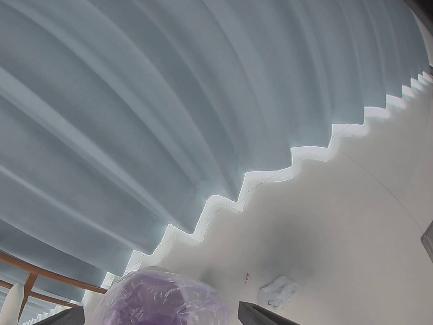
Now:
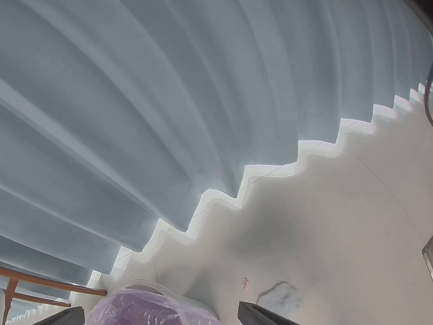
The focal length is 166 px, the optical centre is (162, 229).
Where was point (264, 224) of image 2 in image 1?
[264, 224]
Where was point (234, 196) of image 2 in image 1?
[235, 200]
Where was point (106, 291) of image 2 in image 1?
hidden
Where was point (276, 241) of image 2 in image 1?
[275, 239]
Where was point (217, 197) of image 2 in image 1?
[220, 202]
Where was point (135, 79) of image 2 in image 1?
[145, 102]
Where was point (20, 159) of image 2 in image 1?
[49, 166]
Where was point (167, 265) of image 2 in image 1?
[175, 265]
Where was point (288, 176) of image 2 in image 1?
[285, 180]
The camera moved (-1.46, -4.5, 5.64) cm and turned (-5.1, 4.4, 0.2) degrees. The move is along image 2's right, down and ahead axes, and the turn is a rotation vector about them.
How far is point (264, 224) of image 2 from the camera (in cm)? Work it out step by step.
In image 1: (264, 224)
Lens distortion: too large to triangulate
Estimated depth ≈ 43.9 cm
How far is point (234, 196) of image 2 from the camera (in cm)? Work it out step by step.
In image 1: (235, 200)
Lens distortion: too large to triangulate
Estimated depth ≈ 48.9 cm
